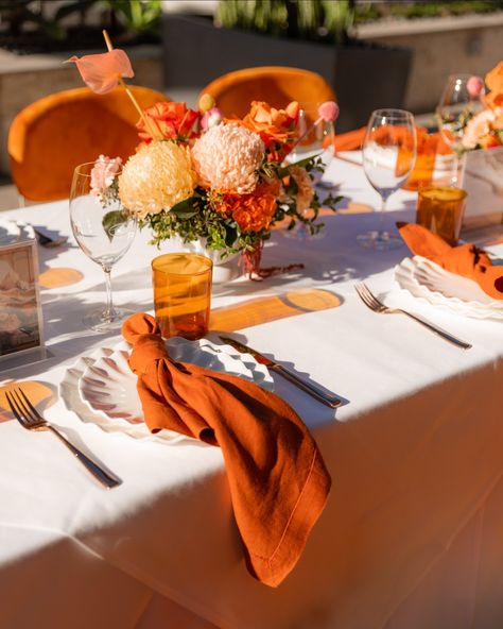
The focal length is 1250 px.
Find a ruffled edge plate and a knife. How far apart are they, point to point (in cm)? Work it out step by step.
Ruffled edge plate: pixel (117, 383), depth ≈ 151.9 cm
Knife: pixel (285, 374), depth ≈ 157.3 cm
Difference across the image ≈ 20.7 cm
Depth difference = 157.3 - 151.9 = 5.4 cm
Distance = sqrt(difference across the image^2 + depth difference^2) = sqrt(20.7^2 + 5.4^2) = 21.4 cm
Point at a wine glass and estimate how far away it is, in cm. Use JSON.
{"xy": [100, 233], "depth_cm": 165.3}
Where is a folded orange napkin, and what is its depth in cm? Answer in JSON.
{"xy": [245, 444], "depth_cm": 140.9}
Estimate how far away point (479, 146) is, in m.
2.09
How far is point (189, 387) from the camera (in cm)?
144.3
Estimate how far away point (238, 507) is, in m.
1.39
